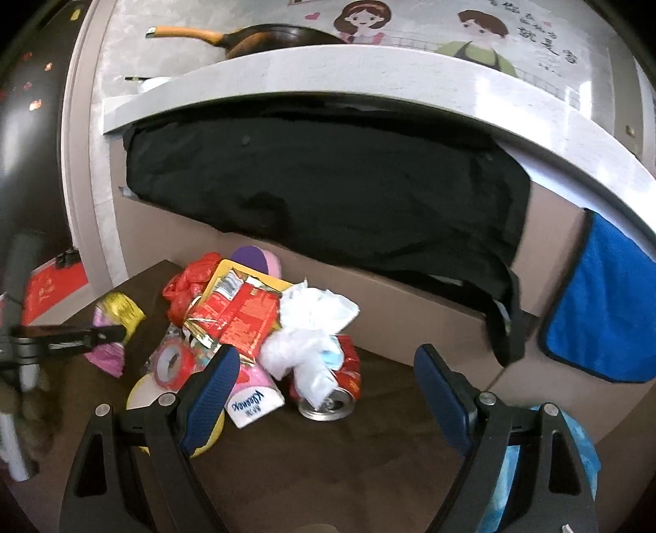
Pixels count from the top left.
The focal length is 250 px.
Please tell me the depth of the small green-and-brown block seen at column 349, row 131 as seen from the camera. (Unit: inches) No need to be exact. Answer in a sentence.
The camera can't see the small green-and-brown block from here.
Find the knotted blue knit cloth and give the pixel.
I don't see any knotted blue knit cloth in this image.
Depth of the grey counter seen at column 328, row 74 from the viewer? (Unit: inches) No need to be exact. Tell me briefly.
About 7in.
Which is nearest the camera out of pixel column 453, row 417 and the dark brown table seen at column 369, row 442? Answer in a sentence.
It looks like pixel column 453, row 417 is nearer.
